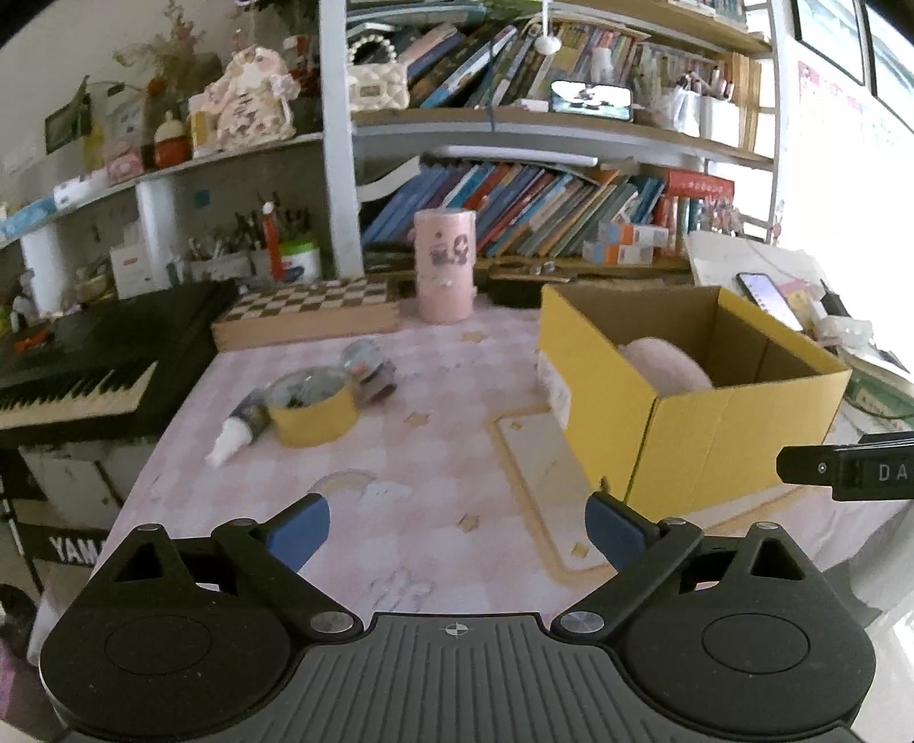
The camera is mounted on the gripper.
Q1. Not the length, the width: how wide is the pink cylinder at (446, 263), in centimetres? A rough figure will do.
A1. The pink cylinder at (446, 263): about 9 centimetres.

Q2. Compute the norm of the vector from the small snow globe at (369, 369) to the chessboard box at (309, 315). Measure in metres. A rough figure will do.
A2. I get 0.21 metres.

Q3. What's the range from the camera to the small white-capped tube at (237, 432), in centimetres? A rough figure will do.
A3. Its depth is about 37 centimetres.

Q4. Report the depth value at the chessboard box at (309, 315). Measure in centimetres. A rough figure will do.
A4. About 58 centimetres.

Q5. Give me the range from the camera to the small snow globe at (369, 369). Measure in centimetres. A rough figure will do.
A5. It's roughly 43 centimetres from the lens.

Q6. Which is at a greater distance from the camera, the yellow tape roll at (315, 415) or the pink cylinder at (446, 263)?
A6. Probably the pink cylinder.

